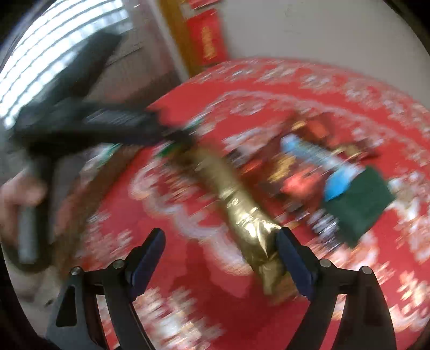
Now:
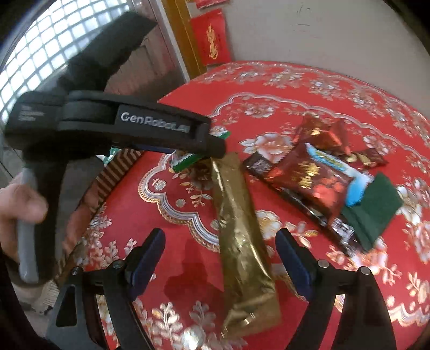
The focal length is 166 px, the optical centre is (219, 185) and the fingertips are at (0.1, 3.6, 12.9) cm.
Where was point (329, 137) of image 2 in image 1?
[312, 130]
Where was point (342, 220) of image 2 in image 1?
[322, 215]
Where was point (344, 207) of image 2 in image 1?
[323, 201]
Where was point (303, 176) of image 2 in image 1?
[276, 169]
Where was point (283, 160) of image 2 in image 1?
[259, 154]
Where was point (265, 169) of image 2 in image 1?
[242, 163]
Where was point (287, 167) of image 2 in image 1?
[261, 161]
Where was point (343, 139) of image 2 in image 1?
[329, 131]
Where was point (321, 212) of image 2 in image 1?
[297, 205]
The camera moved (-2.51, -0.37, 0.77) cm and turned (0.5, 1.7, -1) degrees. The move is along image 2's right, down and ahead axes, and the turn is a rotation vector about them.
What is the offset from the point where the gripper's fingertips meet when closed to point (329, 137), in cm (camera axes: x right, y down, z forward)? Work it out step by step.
In image 1: (312, 130)
Lens distortion: too large to triangulate
Depth by eye ~ 15.0 cm
Right of the camera ~ 12.4 cm
Down from the camera ~ -5.3 cm
Offset = (right, down, depth) - fingertips = (12.4, -5.3, 15.0) - (0.1, 3.6, 12.9) = (12.3, -8.9, 2.1) cm
Between the fingers? no
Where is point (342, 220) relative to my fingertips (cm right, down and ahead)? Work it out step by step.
In image 1: (322, 215)
Lens distortion: too large to triangulate
Depth by eye ~ 11.4 cm
Right of the camera ~ 10.9 cm
Down from the camera ~ 3.1 cm
Offset = (right, down, depth) - fingertips = (10.9, 3.1, 11.4) - (0.1, 3.6, 12.9) = (10.8, -0.5, -1.5) cm
Between the fingers? no
